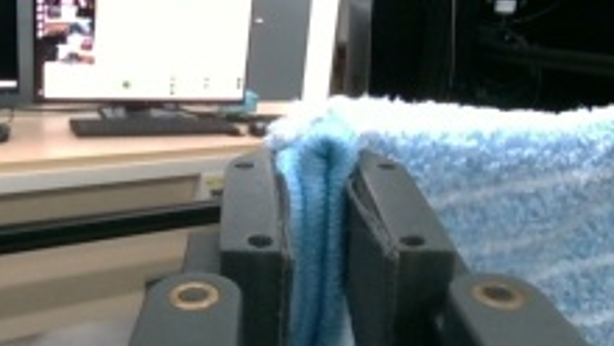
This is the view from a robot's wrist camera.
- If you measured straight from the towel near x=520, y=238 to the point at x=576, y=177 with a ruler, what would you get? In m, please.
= 0.021
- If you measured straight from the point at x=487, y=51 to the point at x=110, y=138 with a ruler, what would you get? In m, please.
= 0.909
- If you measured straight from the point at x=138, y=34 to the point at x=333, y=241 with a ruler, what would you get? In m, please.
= 1.625
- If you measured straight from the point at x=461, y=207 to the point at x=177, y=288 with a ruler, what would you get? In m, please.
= 0.075
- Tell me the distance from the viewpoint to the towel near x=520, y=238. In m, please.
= 0.144
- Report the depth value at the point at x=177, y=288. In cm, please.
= 7.0
